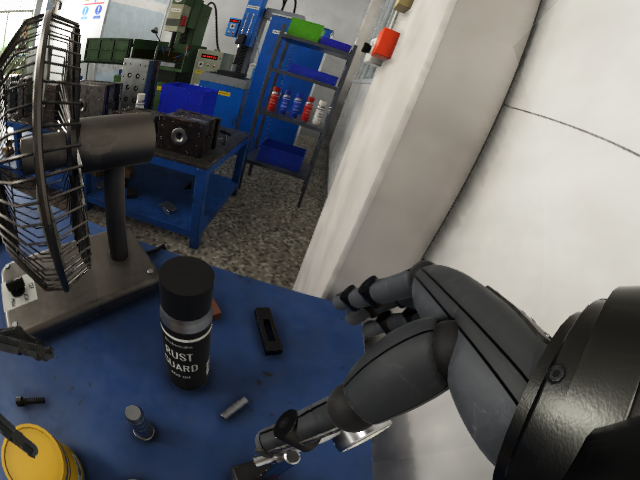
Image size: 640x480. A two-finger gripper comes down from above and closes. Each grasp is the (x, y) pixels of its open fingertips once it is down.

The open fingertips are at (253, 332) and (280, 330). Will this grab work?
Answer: Yes

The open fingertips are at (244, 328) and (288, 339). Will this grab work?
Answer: Yes

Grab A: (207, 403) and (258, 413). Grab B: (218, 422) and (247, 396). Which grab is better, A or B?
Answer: B

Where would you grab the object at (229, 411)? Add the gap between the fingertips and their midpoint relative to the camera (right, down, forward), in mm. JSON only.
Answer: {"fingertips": [[225, 400], [242, 417]], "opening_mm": 37, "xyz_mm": [-129, 252, 361]}

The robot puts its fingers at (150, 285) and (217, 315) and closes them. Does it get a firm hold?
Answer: Yes

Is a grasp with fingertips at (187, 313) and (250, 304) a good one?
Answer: No

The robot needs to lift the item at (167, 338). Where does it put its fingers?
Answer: [[150, 294], [222, 297]]

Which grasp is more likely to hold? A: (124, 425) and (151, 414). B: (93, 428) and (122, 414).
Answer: A

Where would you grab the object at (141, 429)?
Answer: [[124, 429], [153, 414]]

